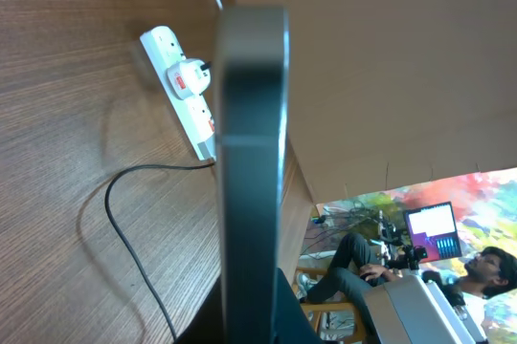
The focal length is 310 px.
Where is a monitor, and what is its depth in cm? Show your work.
Pixel: (430, 220)
Edge pixels: (427, 207), (438, 259)
Span in pixels = sqrt((438 - 427)**2 + (259 - 207)**2) = 53 px
Real span ~ 41.3 cm
Distance from the camera = focal length * real span / span in pixels = 310 * 41.3 / 53 = 241.6 cm
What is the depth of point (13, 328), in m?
0.24
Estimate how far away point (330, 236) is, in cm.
254.8
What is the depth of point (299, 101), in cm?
81.2
